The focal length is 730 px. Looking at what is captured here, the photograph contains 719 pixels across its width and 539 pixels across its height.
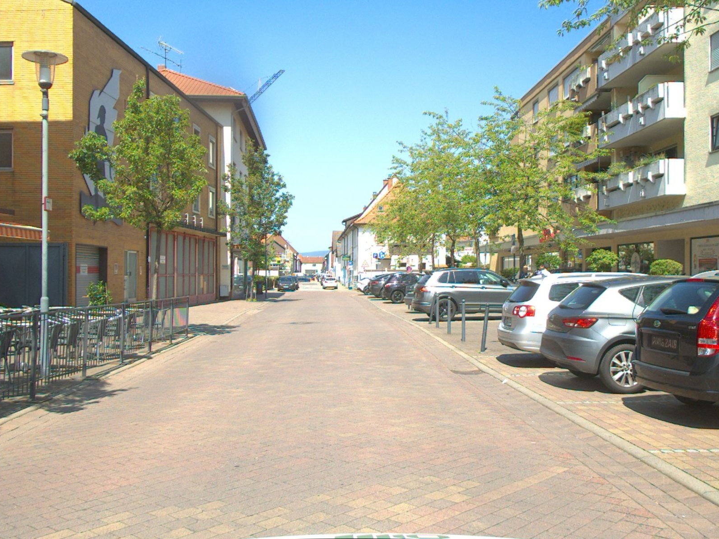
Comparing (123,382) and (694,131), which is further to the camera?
(694,131)

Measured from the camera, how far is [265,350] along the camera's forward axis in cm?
1532

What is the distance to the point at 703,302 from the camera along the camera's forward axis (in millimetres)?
7289

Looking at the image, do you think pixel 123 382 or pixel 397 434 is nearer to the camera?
pixel 397 434

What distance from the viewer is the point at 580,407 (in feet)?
27.9

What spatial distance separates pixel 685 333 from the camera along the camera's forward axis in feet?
24.0

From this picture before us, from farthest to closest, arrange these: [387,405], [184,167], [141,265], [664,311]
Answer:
[141,265] > [184,167] > [387,405] > [664,311]

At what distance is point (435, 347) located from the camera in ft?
52.4

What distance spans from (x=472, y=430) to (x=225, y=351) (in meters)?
9.32

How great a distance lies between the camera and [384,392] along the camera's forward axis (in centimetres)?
962

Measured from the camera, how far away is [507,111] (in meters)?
30.4

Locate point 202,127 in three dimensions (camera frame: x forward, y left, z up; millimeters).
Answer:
(39961, 8650, 7484)

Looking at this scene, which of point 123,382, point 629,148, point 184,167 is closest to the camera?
point 123,382

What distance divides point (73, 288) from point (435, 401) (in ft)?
59.7

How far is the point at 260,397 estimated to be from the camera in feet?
29.8

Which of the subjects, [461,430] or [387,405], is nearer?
[461,430]

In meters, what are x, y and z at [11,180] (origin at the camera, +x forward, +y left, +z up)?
(24.04, 11.58, 2.81)

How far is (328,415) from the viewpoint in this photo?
25.7 ft

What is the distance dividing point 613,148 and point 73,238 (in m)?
23.8

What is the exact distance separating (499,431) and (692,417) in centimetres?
214

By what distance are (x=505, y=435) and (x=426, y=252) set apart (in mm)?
56826

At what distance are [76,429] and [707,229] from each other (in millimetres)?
23856

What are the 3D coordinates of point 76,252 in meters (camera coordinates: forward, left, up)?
(24.16, 9.46, 0.54)
